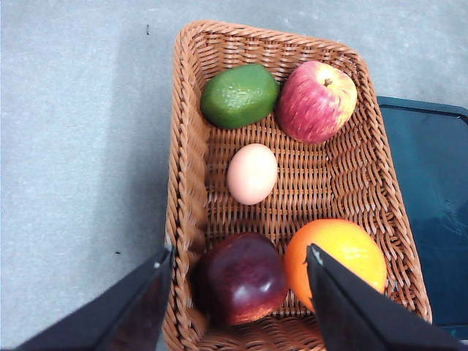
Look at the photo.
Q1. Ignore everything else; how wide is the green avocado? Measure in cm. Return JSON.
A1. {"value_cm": 5.2}

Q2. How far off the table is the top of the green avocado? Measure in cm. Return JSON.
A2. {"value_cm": 6.8}

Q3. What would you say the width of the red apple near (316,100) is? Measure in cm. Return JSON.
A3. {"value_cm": 6.8}

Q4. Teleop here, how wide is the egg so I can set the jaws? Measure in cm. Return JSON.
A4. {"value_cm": 4.3}

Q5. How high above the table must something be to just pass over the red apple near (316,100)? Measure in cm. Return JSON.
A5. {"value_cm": 8.2}

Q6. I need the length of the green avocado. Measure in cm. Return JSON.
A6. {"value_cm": 7.8}

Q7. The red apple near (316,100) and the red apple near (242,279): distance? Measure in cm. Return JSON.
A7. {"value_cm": 16.7}

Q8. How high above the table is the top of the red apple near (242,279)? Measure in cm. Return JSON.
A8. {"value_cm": 7.1}

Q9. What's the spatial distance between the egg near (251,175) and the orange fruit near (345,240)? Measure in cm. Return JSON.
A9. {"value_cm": 9.1}

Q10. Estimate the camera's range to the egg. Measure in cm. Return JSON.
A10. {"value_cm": 28.3}

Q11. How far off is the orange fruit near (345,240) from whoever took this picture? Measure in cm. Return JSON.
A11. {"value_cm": 25.1}

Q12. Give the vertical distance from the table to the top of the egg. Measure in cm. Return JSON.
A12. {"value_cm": 4.9}

